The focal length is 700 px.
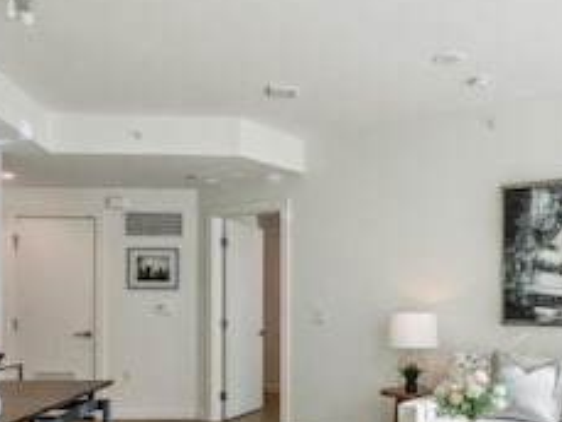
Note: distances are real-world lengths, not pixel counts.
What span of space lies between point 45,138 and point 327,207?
2293 mm

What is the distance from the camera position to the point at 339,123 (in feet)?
19.0

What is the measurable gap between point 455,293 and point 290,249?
1664 millimetres

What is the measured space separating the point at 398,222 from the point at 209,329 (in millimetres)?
2322

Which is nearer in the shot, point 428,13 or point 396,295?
point 428,13

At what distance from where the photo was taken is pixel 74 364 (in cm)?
693

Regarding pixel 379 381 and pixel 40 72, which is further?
pixel 379 381

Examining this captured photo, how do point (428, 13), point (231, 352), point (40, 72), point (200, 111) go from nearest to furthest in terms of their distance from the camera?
point (428, 13)
point (40, 72)
point (200, 111)
point (231, 352)

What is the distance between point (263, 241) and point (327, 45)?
4.47 metres

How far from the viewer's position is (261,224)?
335 inches

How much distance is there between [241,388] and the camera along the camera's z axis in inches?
278

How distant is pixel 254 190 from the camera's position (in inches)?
260

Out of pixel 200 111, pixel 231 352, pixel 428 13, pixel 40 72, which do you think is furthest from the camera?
pixel 231 352

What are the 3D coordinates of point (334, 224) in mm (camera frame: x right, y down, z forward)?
(474, 146, 5986)

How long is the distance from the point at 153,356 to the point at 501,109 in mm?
4054

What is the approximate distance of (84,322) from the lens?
6981mm

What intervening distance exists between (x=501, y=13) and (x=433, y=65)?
30.7 inches

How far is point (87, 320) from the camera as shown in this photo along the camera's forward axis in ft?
22.9

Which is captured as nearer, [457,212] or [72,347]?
[457,212]

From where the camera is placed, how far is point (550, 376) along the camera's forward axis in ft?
13.7

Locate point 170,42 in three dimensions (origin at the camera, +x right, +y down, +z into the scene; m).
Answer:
(-0.60, -0.90, 4.10)

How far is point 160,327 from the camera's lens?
275 inches

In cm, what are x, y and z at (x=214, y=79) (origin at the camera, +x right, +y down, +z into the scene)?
(-41, -81, 472)
